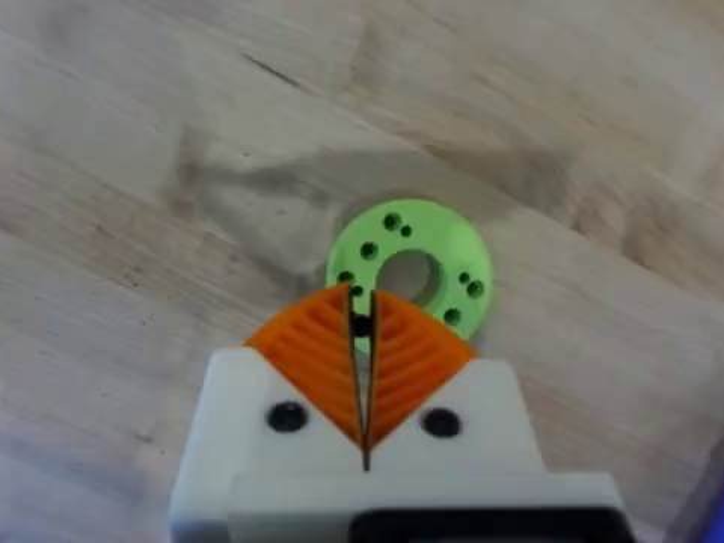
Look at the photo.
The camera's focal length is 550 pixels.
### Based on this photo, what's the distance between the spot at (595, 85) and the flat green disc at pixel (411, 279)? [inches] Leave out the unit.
5.8

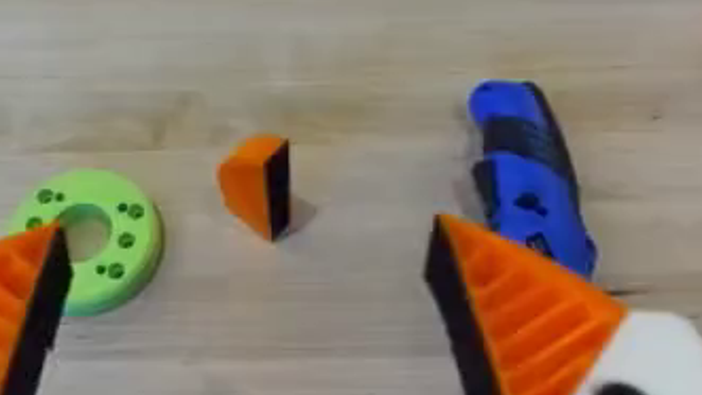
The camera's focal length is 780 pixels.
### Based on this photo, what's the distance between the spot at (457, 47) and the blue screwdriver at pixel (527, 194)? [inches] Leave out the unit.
5.4

